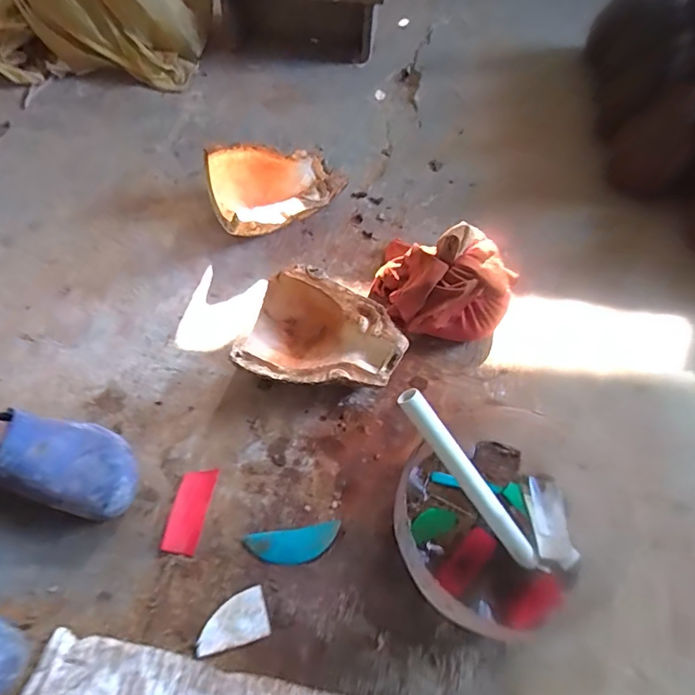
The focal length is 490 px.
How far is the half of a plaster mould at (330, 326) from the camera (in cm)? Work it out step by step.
Edges: (260, 308), (388, 381)
Actual span ≈ 21.9 cm
Span in the image = √((388 - 260)² + (381 - 308)²) = 147 px
Depth = focal length × actual span / span in the image = 490 × 21.9 / 147 = 73.0 cm
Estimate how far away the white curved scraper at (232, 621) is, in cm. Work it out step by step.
Edges: (195, 644), (269, 617)
Actual span ≈ 9.2 cm
Span in the image = √((269 - 195)² + (644 - 617)²) = 79 px
Depth = focal length × actual span / span in the image = 490 × 9.2 / 79 = 57.1 cm
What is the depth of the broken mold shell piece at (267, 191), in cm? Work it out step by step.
Edges: (207, 183), (346, 183)
Actual span ≈ 25.3 cm
Span in the image = 346 - 207 = 139 px
Depth = focal length × actual span / span in the image = 490 × 25.3 / 139 = 89.2 cm
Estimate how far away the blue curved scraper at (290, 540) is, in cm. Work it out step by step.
Edges: (241, 541), (341, 525)
Actual span ≈ 12.8 cm
Span in the image = √((341 - 241)² + (541 - 525)²) = 101 px
Depth = focal length × actual span / span in the image = 490 × 12.8 / 101 = 62.1 cm
